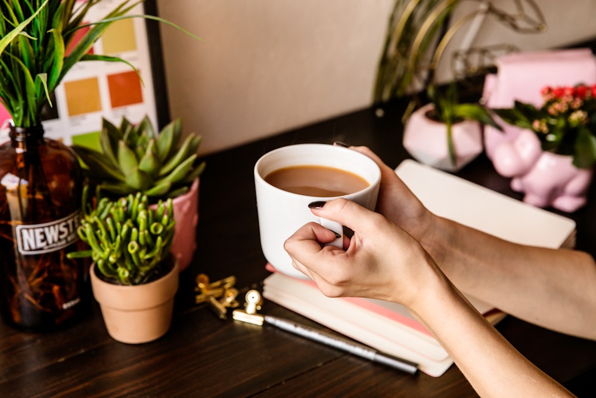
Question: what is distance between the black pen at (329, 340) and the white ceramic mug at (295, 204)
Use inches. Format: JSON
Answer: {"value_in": 5.2}

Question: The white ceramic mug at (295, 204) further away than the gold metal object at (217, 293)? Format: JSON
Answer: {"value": false}

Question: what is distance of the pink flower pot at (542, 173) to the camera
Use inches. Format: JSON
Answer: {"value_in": 33.5}

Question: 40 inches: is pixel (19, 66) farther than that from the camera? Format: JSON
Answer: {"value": false}

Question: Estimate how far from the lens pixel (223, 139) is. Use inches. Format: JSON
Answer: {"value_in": 37.1}

